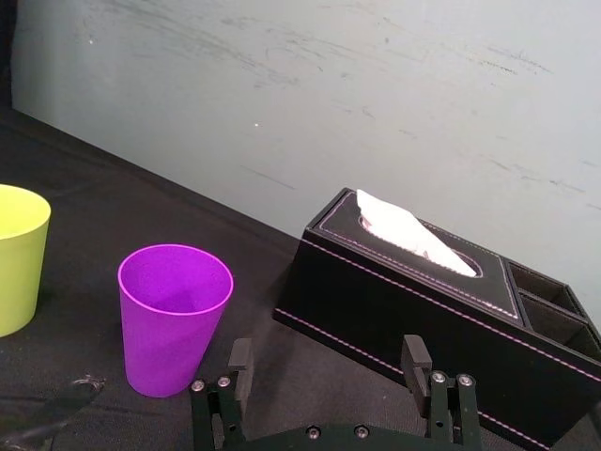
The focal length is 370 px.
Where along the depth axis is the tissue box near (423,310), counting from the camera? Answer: 272 mm.
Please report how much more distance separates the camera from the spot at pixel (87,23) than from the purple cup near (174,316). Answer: 548 mm.
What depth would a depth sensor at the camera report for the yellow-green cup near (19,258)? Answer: 207 mm.
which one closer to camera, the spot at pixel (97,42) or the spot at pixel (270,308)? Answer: The spot at pixel (270,308).
